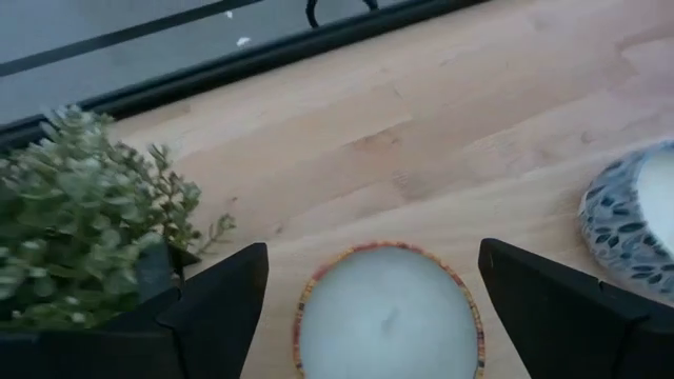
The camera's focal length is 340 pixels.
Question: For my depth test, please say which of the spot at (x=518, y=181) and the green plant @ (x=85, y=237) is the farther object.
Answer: The spot at (x=518, y=181)

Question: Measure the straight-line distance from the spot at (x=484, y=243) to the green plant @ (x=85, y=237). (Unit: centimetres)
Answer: ~13.7cm

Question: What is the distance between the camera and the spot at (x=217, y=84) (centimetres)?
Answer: ~34.8cm

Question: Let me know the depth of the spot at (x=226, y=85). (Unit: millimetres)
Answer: ~354mm

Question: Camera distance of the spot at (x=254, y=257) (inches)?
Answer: ~3.7in

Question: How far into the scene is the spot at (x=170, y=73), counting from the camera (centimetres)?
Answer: ~33.5cm

